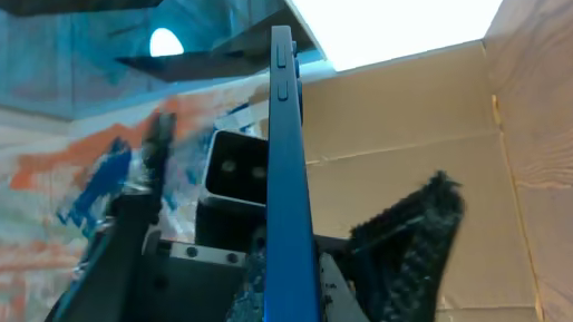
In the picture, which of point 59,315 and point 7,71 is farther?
point 7,71

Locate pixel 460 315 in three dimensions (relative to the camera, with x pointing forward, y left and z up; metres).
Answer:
(0.821, -0.391, -0.347)

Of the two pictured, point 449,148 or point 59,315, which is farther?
point 449,148

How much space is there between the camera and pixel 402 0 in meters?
0.645

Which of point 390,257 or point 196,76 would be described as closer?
point 390,257

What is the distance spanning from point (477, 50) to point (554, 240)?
44.7 cm

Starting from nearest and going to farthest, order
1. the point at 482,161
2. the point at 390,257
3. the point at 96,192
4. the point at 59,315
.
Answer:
the point at 59,315
the point at 390,257
the point at 482,161
the point at 96,192

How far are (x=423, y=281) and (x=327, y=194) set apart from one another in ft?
2.648

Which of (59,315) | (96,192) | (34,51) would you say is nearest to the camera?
(59,315)

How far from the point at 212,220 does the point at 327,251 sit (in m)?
0.063

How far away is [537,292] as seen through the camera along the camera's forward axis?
774 millimetres

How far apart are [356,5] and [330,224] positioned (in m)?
0.520

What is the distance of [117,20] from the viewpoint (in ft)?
2.764

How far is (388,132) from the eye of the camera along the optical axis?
0.892 meters

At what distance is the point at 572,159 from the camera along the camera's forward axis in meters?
0.508

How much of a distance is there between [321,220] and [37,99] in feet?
3.086

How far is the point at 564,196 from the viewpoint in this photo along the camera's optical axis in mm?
555

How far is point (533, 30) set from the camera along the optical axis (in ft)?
1.815

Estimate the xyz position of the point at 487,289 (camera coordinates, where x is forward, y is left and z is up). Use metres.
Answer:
(0.808, -0.444, -0.283)

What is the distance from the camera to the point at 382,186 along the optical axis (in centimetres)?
88.8

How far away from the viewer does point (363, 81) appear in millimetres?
916

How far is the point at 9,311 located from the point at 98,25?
1020mm

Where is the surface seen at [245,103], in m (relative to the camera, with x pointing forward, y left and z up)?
(1.004, 0.113, 0.162)
